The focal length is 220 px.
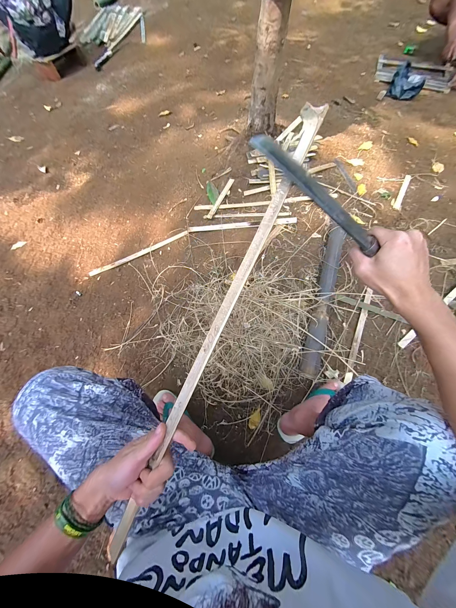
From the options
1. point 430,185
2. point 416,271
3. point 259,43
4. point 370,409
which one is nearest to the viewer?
point 416,271

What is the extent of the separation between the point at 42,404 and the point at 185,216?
35.87 inches

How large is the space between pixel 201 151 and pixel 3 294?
1.202m

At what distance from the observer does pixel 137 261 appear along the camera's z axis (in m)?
0.998

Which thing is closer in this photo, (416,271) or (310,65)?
(416,271)

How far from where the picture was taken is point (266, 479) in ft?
1.429

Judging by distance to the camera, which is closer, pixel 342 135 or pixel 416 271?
pixel 416 271

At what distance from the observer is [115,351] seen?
0.840 meters

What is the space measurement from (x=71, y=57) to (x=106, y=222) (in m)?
1.860

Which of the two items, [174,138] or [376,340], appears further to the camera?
[174,138]

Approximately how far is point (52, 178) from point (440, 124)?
2.387 m

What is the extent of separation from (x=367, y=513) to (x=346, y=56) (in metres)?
2.838

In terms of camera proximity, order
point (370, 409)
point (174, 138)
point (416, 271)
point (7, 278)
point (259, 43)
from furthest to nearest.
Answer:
1. point (174, 138)
2. point (7, 278)
3. point (259, 43)
4. point (370, 409)
5. point (416, 271)

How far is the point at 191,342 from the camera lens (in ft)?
2.735

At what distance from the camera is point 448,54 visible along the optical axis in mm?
1522

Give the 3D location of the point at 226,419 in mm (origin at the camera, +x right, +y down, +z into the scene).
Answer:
(-4, 383, 723)

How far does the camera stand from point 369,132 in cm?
129.7

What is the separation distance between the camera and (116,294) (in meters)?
0.941

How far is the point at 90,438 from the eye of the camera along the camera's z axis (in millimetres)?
396

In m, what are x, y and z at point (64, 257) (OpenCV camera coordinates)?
(-0.780, -0.224, 1.040)

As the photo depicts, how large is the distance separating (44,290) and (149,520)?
39.44 inches

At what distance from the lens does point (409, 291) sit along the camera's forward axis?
0.297 m

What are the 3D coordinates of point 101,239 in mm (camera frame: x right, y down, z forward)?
(-613, -311, 1056)
